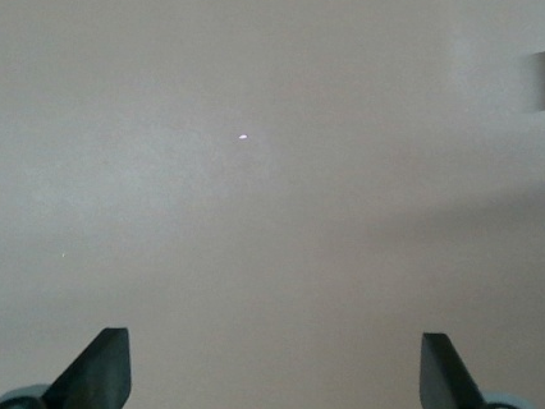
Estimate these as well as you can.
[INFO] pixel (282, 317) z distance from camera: 0.540 m
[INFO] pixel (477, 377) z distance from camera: 0.524 m
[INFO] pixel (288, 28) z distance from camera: 0.510 m
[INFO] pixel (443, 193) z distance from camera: 0.510 m
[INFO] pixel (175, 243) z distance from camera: 0.545 m
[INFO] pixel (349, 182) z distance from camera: 0.519 m
